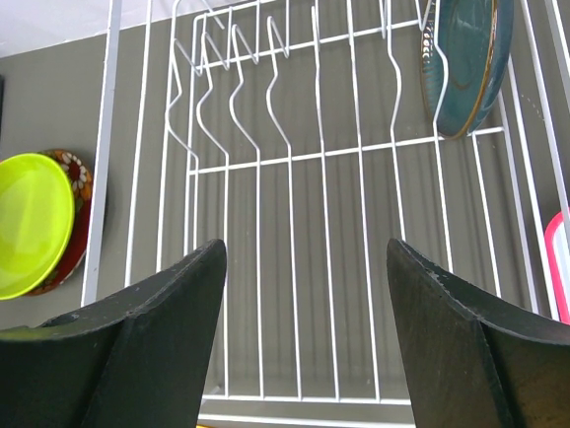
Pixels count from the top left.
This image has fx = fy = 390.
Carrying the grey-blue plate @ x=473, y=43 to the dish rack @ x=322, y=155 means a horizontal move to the left in the frame.
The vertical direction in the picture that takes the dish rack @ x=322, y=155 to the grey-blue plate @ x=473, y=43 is up.
